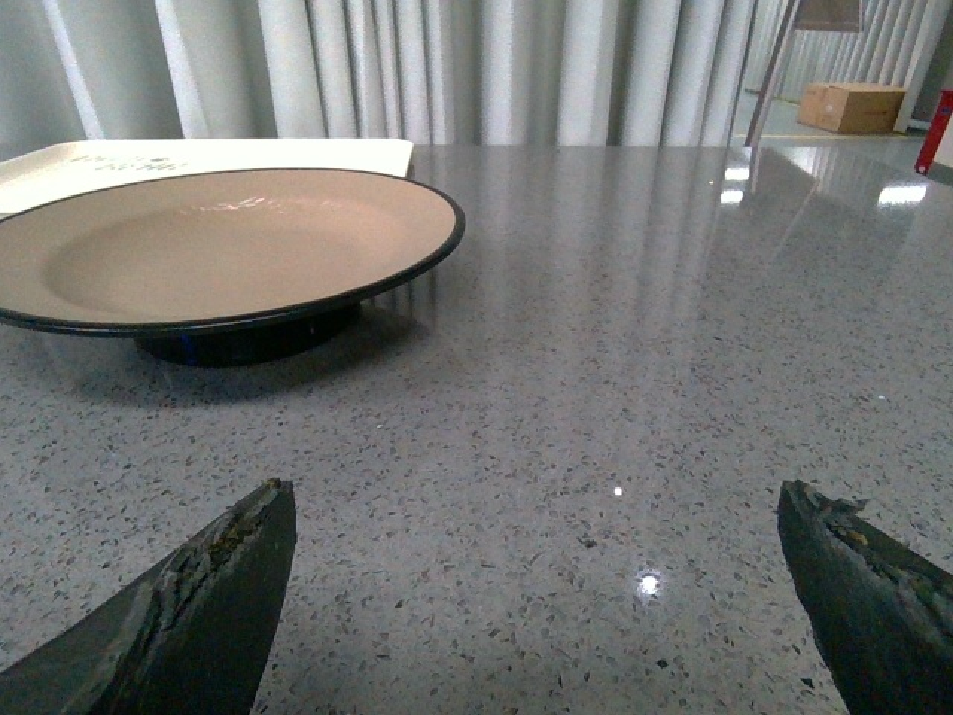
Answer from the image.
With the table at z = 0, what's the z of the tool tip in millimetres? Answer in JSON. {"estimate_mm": 66}
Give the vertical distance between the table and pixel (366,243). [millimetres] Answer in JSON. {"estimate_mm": 26}
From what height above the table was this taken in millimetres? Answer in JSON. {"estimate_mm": 137}
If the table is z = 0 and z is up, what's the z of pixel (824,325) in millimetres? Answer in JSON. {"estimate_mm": 0}
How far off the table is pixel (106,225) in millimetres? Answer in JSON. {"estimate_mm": 35}
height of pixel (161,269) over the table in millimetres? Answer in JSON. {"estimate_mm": 20}
